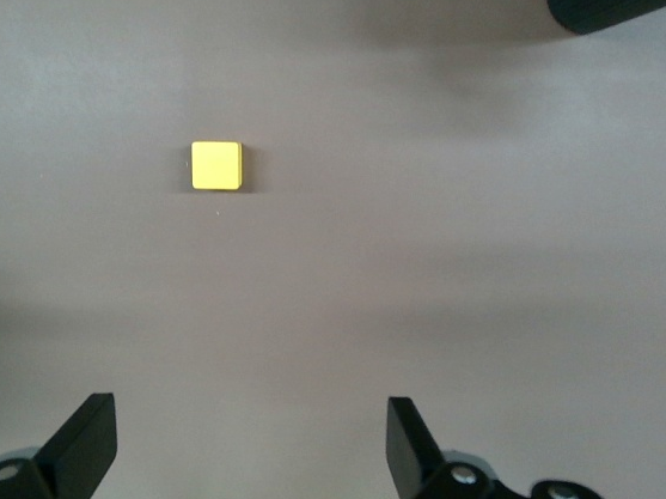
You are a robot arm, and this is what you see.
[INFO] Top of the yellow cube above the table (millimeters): 47
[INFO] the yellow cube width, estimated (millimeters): 54
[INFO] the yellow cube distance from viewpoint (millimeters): 498
